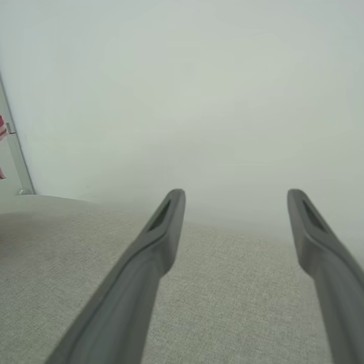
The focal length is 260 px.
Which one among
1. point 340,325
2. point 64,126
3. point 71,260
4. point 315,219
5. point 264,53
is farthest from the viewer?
point 64,126

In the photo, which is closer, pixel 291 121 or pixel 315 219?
pixel 315 219

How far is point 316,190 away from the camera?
1.554 ft

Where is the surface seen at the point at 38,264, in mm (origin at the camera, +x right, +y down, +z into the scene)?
(-177, 103, 356)

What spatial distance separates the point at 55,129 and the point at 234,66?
59.5 centimetres

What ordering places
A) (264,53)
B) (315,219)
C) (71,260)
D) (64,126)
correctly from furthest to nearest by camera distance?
(64,126) → (264,53) → (71,260) → (315,219)

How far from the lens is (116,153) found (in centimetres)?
74.3

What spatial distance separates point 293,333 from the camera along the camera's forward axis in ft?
0.690

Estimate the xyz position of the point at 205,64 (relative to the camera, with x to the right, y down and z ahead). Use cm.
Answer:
(4.8, -23.9, 52.5)

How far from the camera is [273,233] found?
1.813 feet

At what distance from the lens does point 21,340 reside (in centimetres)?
24.7

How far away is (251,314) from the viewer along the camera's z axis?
238mm

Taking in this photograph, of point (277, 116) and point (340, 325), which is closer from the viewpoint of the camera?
point (340, 325)

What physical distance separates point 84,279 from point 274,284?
0.216m

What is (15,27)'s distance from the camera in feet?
2.613

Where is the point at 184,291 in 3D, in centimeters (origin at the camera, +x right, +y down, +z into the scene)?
(0.3, 11.7, 27.9)

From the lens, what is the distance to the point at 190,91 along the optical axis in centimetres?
56.4

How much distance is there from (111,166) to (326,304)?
0.747 m

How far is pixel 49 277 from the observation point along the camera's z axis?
32.7 centimetres

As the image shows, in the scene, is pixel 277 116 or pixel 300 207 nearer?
pixel 300 207

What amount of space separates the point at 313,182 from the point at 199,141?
0.863ft

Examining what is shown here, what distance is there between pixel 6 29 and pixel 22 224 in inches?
26.01

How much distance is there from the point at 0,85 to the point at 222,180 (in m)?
0.787
